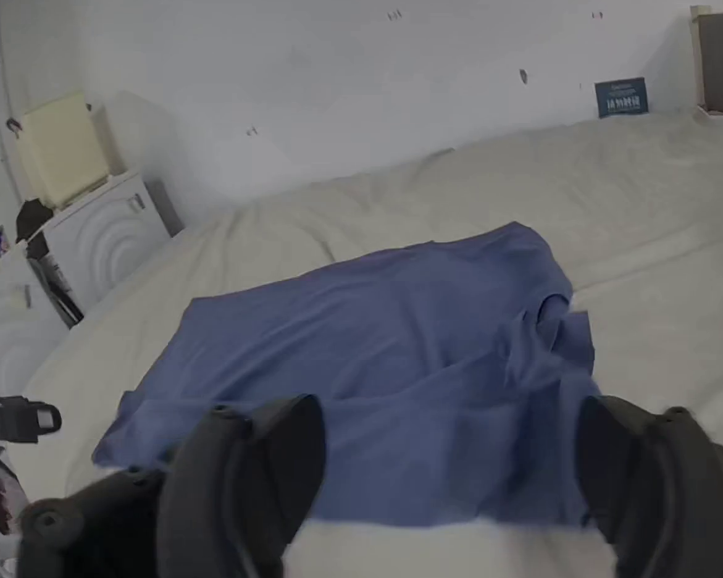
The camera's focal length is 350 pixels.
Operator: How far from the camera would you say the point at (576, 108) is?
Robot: Depth: 0.826 m.
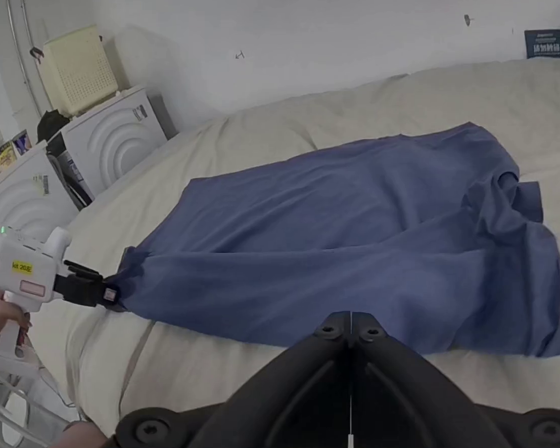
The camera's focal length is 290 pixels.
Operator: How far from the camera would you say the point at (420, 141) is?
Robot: Depth: 0.415 m.
